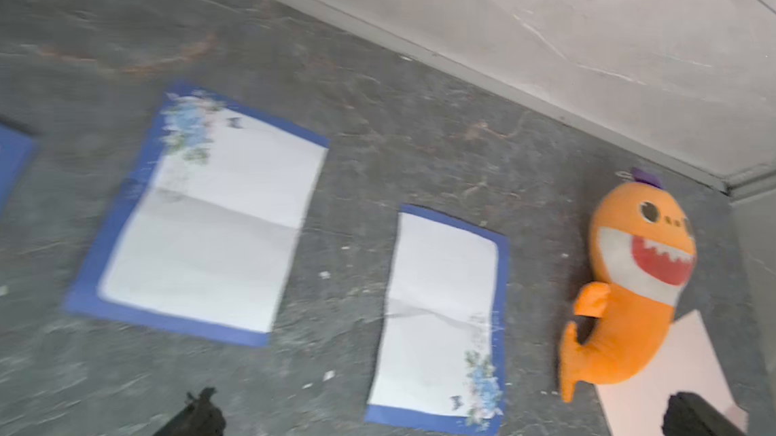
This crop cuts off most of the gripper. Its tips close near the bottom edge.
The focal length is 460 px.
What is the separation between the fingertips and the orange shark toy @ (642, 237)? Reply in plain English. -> The orange shark toy is located 0.413m from the end effector's fingertips.
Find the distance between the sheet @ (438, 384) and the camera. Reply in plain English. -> The sheet @ (438, 384) has a depth from the camera of 0.379m.
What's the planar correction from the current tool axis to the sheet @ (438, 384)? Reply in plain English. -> The alignment correction needed for the sheet @ (438, 384) in gripper coordinates is 0.004m to the left and 0.232m down.
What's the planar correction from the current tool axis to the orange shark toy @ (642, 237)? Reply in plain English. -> To line the gripper up with the orange shark toy @ (642, 237) in its own frame, it should move 0.200m to the right and 0.174m down.
